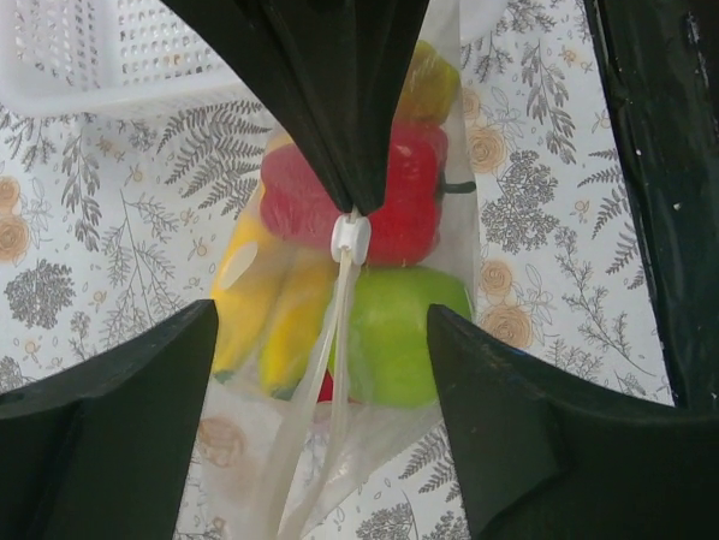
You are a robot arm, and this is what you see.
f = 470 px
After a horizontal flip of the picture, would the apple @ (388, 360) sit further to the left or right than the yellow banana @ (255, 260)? left
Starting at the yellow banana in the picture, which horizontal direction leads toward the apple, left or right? right
